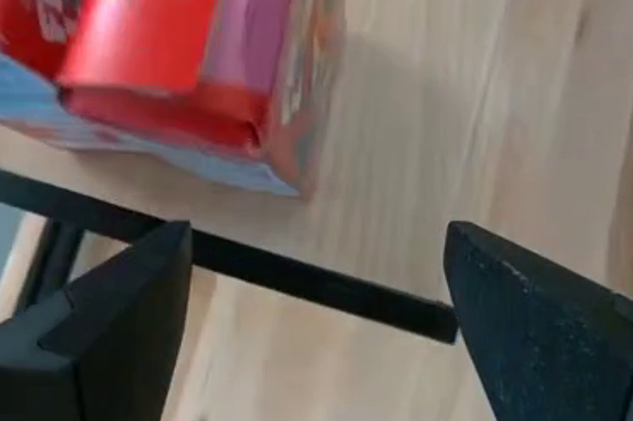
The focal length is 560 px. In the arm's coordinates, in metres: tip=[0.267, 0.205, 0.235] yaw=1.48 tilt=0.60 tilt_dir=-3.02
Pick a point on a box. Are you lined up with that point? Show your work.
Box: pixel (201, 64)
Where the gripper would land if lowered straight down: (343, 265)
Offset right in the picture ≈ -0.019 m
Offset up in the picture ≈ 0.028 m
Picture right, in the arm's axes = (cos(yaw), sin(yaw)) = (cos(1.48), sin(1.48)) = (0.091, 0.996)
Picture up, in the arm's axes = (-sin(yaw), cos(yaw)) = (-0.996, 0.091)
Move = offset right × picture right + offset up × picture up = -0.019 × (0.091, 0.996) + 0.028 × (-0.996, 0.091) = (-0.030, -0.016) m
Goal = tip + move = (0.267, 0.205) + (-0.030, -0.016) = (0.237, 0.189) m
Length of the move = √((-0.030)² + (-0.016)²) = 0.034 m
Lined up (within 0.02 m)? 0.034 ≥ 0.02, so no
